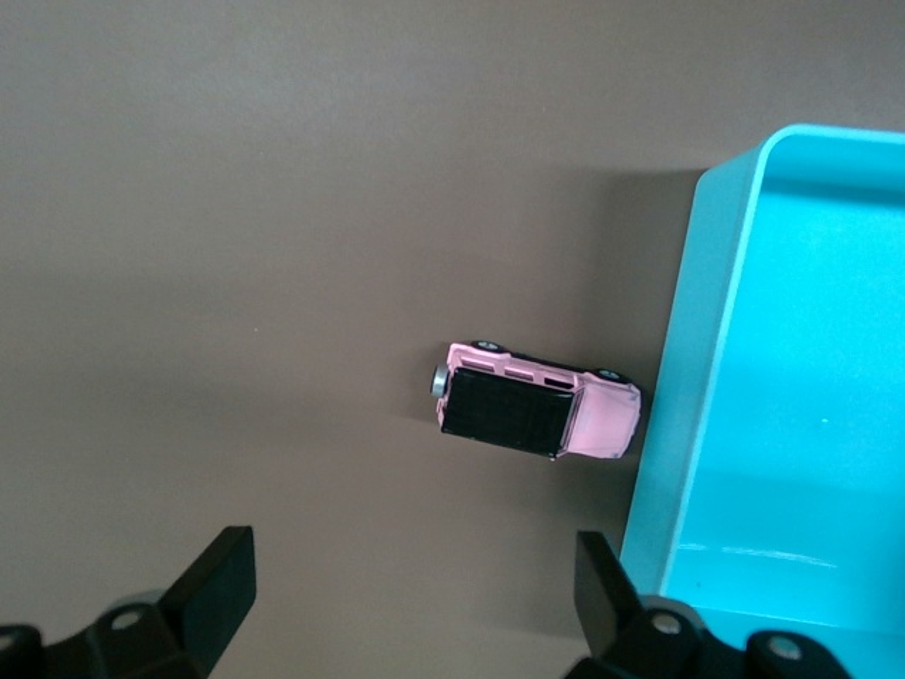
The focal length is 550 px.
To avoid the pink jeep, the gripper should sidestep left.
Carrying the pink jeep to the turquoise bin at pixel column 768, row 517 means a horizontal move to the right in the frame.
In image terms, the vertical direction the turquoise bin at pixel column 768, row 517 must move to reach the pink jeep is up.
